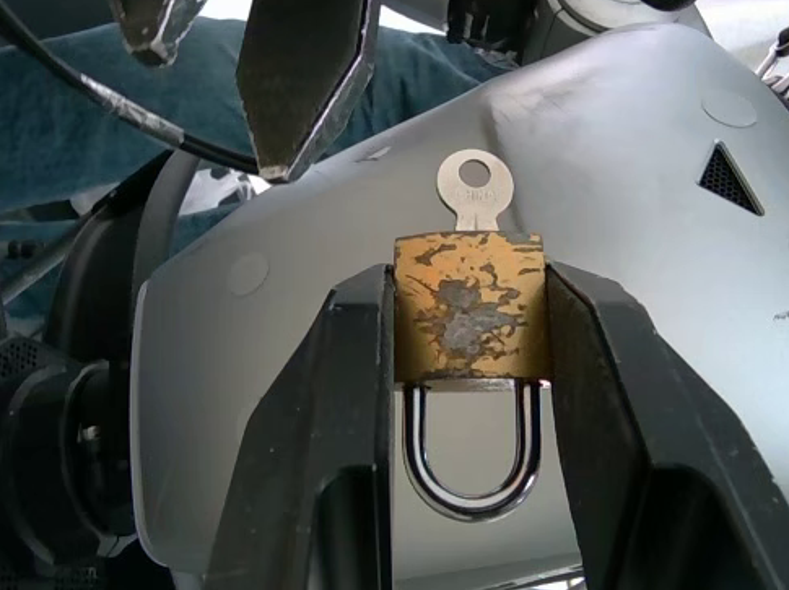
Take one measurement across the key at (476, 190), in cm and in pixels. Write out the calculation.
Physical span ≈ 1.4 cm
Edges: (438, 190), (513, 190)
Span in the image = 513 - 438 = 75 px
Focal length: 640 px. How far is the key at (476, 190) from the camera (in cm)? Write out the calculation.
Distance from the camera = focal length · physical span / span in the image = 640 · 1.4 / 75 = 11.9 cm
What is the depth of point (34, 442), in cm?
23.8
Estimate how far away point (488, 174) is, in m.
0.117
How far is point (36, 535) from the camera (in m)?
0.237
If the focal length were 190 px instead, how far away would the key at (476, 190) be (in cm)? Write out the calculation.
Distance from the camera = focal length · physical span / span in the image = 190 · 1.4 / 75 = 3.5 cm
